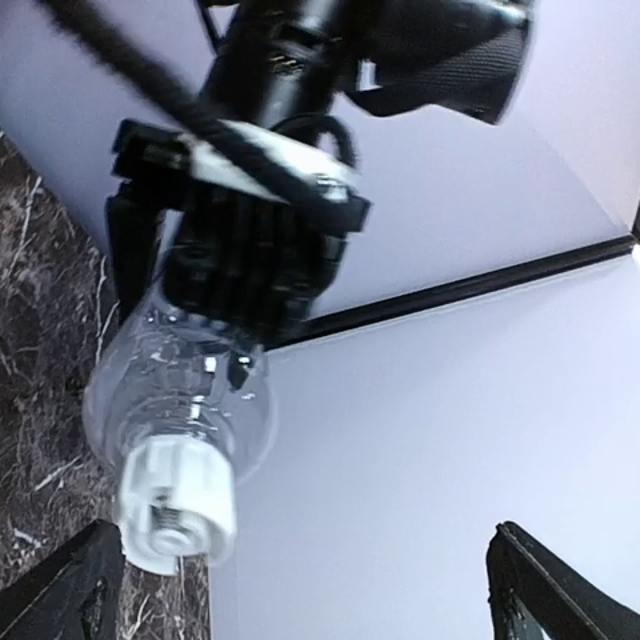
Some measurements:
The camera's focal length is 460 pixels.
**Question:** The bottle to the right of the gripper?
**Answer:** nope

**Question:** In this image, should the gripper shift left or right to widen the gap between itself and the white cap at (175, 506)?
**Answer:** right

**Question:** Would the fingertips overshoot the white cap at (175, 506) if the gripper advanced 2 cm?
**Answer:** yep

